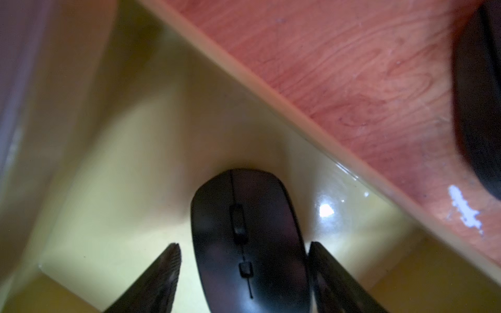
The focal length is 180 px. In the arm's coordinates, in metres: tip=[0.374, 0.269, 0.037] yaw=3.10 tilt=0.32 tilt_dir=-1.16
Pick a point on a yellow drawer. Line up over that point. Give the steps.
Yellow drawer: pixel (114, 190)
Where the gripper would land: (246, 253)
Error right in the image ≈ -0.093 m
Error up in the image ≈ 0.022 m
Image right, in the arm's axes = (cos(yaw), sin(yaw)) = (cos(3.10), sin(3.10)) = (-0.999, 0.042)
Image up, in the arm's axes = (-sin(yaw), cos(yaw)) = (-0.042, -0.999)
Move = error right × image right + error up × image up = -0.093 × (-0.999, 0.042) + 0.022 × (-0.042, -0.999) = (0.092, -0.026) m
Goal = tip + move = (0.374, 0.269) + (0.092, -0.026) = (0.466, 0.243) m
Distance to move = √(0.092² + (-0.026)²) = 0.096 m
Already lined up (within 0.02 m)? 0.096 ≥ 0.02, so no
